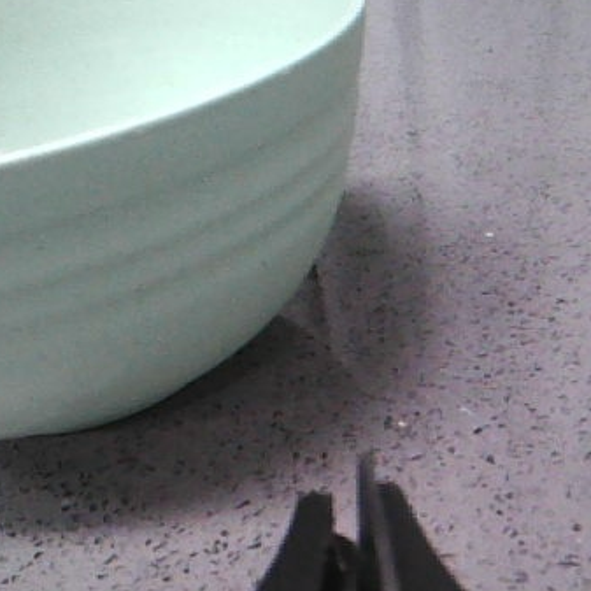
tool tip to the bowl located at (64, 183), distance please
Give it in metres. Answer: 0.085 metres
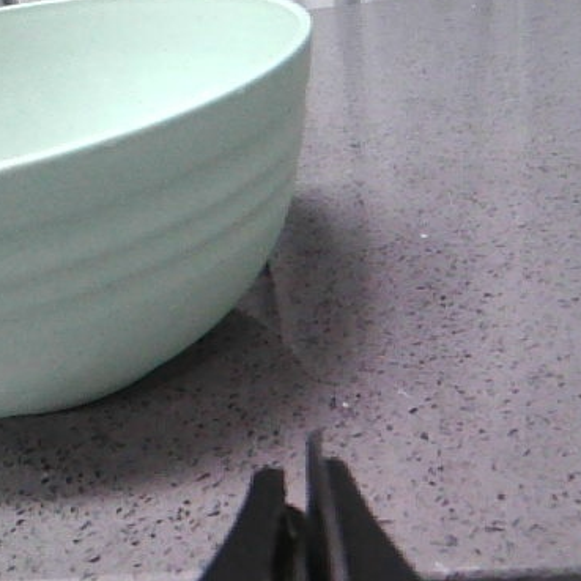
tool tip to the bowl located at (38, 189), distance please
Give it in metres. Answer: 0.086 metres
